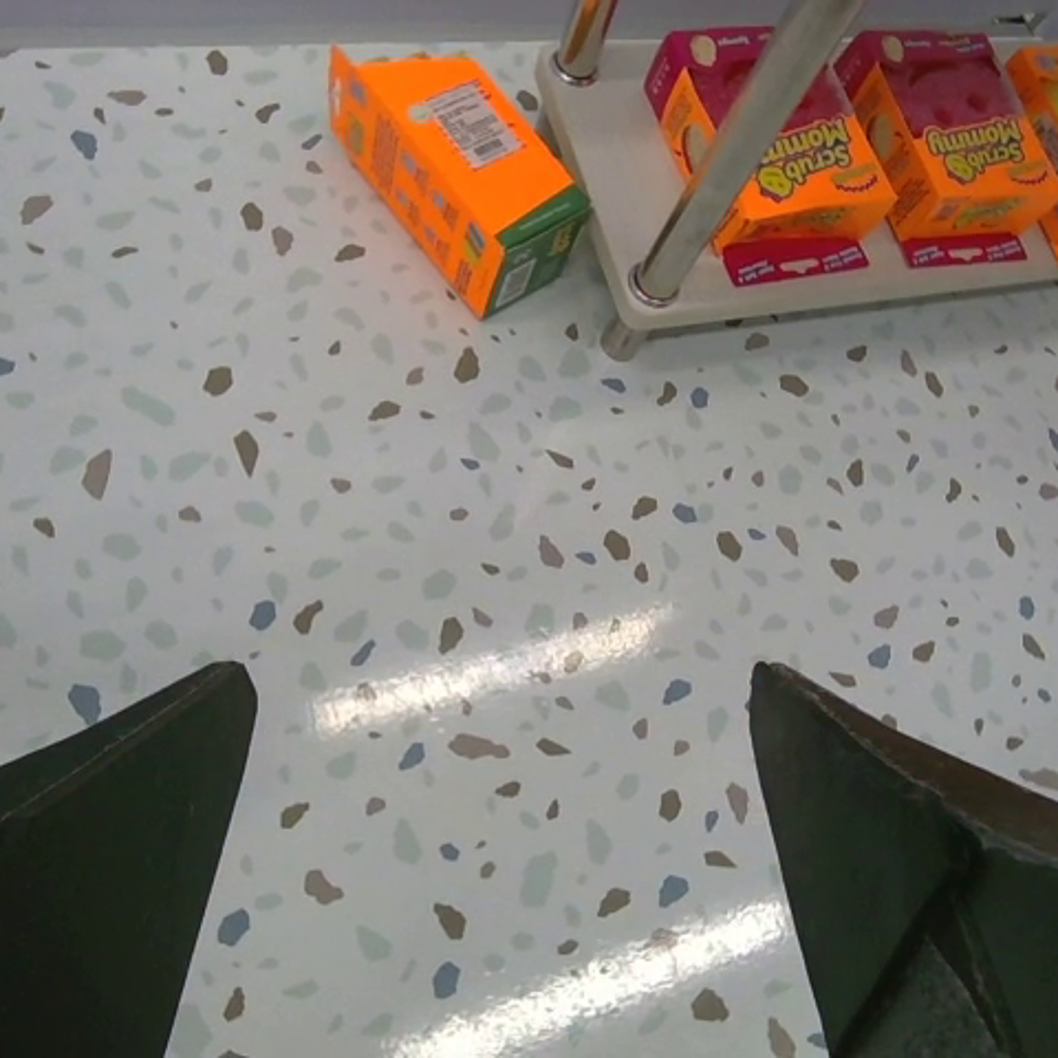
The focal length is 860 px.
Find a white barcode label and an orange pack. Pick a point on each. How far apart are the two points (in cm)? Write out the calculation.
White barcode label: at (479, 133), depth ≈ 47.7 cm
Orange pack: at (430, 131), depth ≈ 47.0 cm
Offset in the image plane ≈ 2.6 cm
Depth offset = 47.7 − 47.0 = 0.7 cm
Total distance = √(offset in the image plane² + depth offset²) = √(2.6² + 0.7²) = 2.7 cm
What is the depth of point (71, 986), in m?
0.090
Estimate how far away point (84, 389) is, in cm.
45.0
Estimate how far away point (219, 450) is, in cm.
45.7
